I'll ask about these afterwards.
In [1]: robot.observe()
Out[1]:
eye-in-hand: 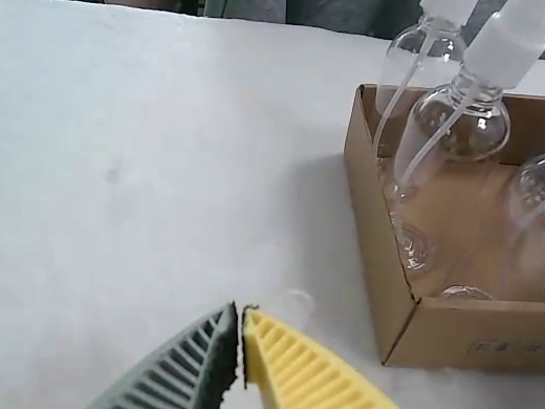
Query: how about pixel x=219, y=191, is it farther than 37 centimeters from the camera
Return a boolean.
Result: False
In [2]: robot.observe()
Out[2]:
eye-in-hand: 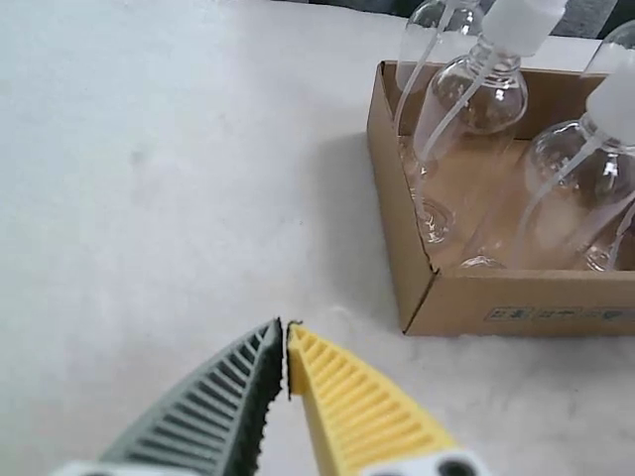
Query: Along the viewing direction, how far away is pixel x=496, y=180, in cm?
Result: The depth is 27.5 centimeters.
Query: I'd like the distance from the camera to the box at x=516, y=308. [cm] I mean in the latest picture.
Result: Close to 18.9 centimeters.
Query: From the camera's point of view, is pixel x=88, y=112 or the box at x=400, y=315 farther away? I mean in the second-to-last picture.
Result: My answer is pixel x=88, y=112.
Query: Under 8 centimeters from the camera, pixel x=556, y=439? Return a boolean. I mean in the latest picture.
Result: False
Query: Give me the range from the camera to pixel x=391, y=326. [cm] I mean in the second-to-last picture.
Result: Close to 19.2 centimeters.
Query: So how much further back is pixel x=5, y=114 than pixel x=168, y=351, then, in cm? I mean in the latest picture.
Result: Pixel x=5, y=114 sits 8.5 centimeters further back.
